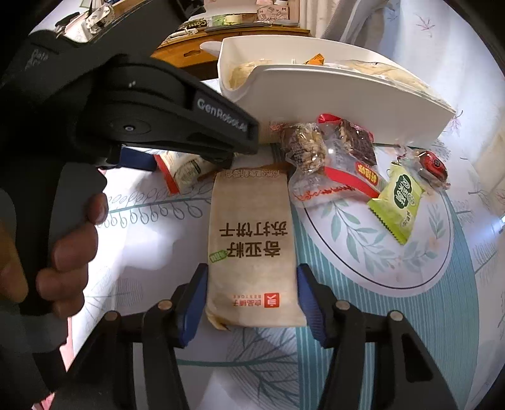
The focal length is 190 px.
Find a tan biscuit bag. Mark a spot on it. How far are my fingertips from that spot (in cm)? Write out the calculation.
Where the fingertips would meet: at (254, 270), depth ≈ 12.9 cm
Tan biscuit bag: at (251, 291), depth ≈ 11.7 cm
Forward = object depth - fingertip depth = 11.7 - 12.9 = -1.2 cm
Right of the fingertips ≈ -0.2 cm
Down from the fingertips ≈ 1.1 cm
Distance = √(forward² + right² + down²) = √((-1.2)² + (-0.2)² + 1.1²) = 1.6 cm
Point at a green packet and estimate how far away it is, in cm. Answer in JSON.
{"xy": [397, 204], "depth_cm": 14.4}
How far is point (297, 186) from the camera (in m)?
0.156
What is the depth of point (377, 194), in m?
0.152
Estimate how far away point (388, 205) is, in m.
0.146
